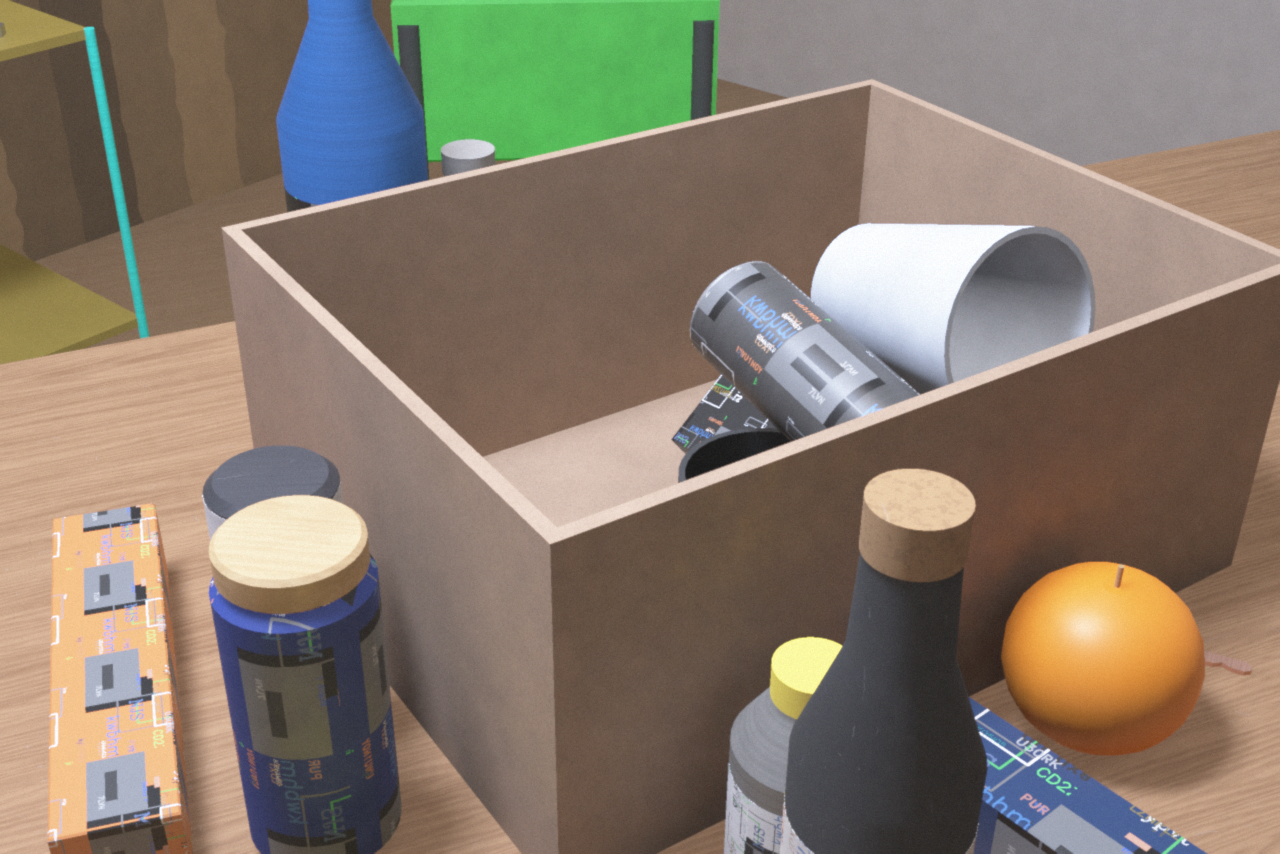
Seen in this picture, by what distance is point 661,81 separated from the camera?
6.600 feet

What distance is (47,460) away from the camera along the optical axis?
2.799 feet

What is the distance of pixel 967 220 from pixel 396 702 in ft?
1.371

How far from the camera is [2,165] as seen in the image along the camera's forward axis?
3.106 meters

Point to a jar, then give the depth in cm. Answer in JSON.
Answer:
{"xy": [306, 676], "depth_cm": 54.2}

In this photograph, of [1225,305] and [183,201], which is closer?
[1225,305]

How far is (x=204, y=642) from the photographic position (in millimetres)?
719

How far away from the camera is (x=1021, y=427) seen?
0.621 meters

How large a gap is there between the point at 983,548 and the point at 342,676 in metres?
0.272

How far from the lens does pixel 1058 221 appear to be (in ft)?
2.632

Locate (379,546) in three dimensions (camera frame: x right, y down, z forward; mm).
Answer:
(-111, 51, 650)

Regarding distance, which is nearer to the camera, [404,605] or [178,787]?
[178,787]

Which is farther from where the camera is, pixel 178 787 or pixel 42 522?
pixel 42 522

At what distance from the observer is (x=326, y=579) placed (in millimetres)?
529

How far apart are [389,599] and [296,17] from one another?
313.7 cm

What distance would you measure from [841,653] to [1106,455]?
0.269 meters

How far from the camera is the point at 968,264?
0.640 meters

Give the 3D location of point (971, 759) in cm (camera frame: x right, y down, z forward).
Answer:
(9.7, 9.7, 44.6)

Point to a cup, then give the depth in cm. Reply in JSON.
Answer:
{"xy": [925, 285], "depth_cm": 65.6}
